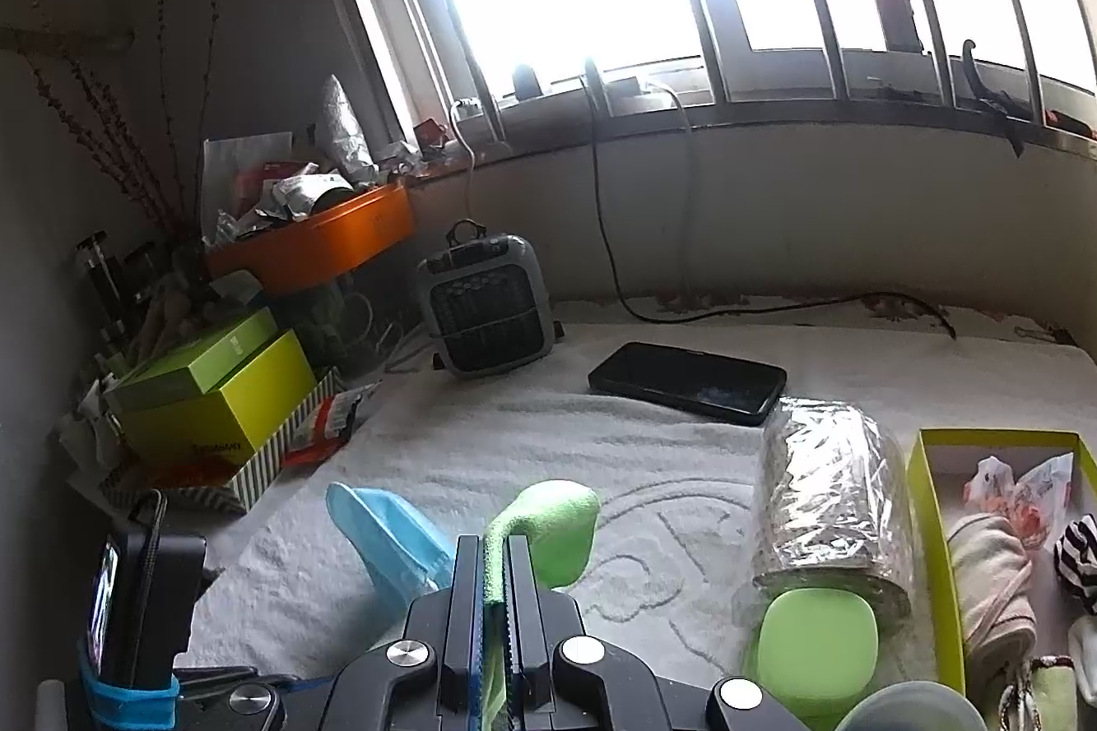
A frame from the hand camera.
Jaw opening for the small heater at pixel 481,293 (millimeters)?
117 millimeters
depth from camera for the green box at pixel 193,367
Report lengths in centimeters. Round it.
46 centimeters
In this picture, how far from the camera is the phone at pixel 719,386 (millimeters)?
366 millimeters
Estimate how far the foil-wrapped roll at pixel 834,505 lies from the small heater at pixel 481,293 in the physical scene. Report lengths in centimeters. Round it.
35 centimeters
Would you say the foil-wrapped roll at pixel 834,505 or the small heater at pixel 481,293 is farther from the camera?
The small heater
